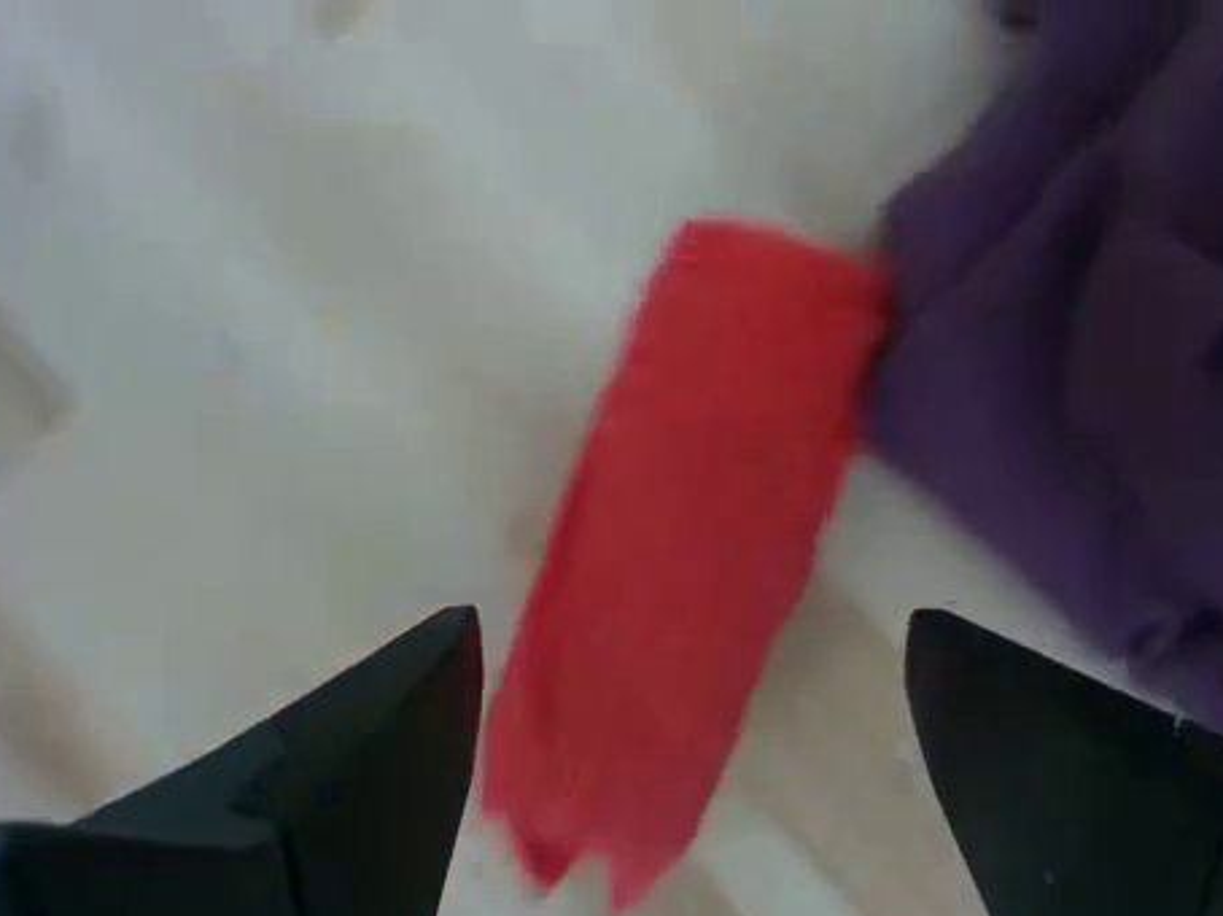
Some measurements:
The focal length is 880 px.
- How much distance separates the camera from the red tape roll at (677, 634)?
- around 6.6 inches
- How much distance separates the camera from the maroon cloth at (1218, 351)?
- around 4.3 inches
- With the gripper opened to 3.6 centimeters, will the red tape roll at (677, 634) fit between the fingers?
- nope
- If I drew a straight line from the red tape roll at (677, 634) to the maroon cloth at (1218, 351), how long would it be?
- around 3.9 inches
